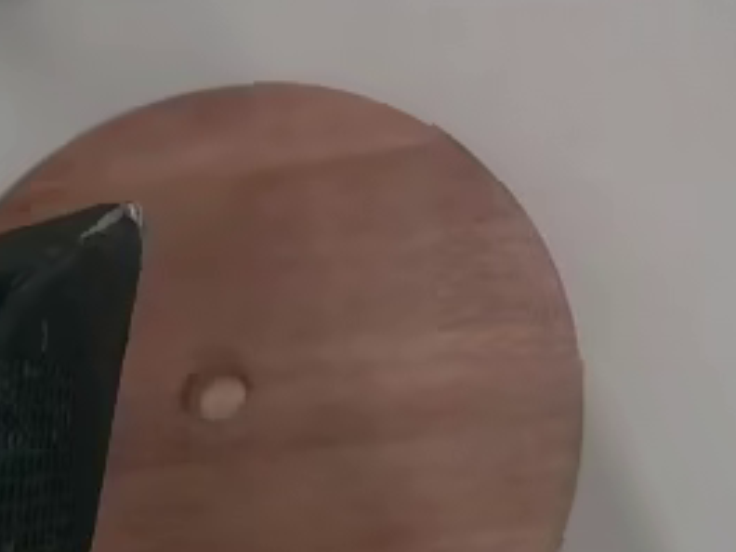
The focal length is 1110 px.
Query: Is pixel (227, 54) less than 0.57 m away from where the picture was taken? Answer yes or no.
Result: yes
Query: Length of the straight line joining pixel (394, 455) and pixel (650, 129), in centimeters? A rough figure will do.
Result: 9
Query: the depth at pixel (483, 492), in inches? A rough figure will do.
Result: 8
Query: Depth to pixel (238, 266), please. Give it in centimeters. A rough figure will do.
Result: 23
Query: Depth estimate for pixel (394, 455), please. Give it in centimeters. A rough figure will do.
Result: 21
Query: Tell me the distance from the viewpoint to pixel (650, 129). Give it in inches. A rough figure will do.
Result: 9
